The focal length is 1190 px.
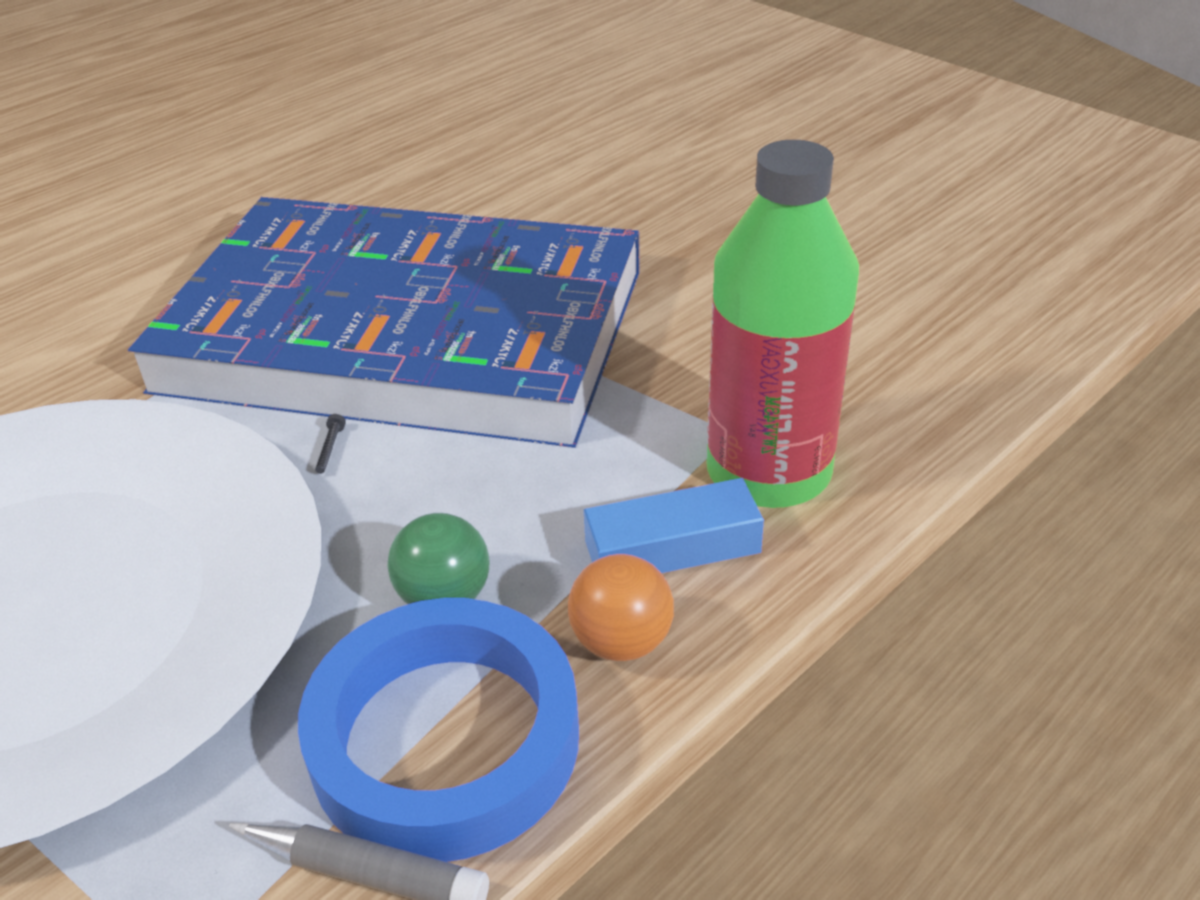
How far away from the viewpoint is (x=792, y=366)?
49.7 cm

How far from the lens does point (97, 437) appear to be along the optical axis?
58.5 centimetres

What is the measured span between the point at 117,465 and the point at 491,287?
0.211m

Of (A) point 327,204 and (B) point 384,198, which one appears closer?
(A) point 327,204

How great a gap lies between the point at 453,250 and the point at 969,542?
4.340 ft

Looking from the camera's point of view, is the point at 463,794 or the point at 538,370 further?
the point at 538,370

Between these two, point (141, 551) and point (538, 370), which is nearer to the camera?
point (141, 551)

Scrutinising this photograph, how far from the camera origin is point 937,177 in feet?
2.562

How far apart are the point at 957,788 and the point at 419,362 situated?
1138 millimetres

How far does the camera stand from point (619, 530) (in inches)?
20.17

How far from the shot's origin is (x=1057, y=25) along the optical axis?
3.269 meters

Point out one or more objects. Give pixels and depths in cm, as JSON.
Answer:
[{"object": "bottle", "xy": [781, 332], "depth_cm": 48.6}, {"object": "bolt", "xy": [334, 427], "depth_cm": 59.4}]

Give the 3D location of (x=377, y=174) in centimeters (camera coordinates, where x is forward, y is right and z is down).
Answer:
(80.8, -15.1, -18.7)

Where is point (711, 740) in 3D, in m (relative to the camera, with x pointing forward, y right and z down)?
(0.475, 0.045, 0.116)

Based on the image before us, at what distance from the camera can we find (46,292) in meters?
0.710

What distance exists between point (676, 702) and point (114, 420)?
319mm

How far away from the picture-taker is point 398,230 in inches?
27.32

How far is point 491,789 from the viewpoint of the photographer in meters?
0.415
